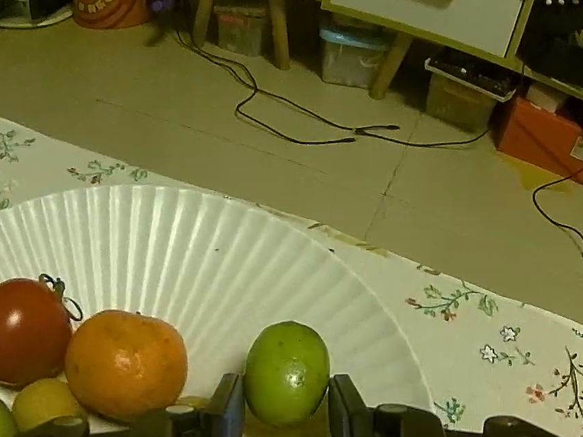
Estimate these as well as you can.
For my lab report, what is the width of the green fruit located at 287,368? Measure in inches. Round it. roughly 1 inch
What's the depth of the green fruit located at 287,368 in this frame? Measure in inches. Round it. roughly 6 inches
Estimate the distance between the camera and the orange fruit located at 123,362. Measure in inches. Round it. roughly 6 inches
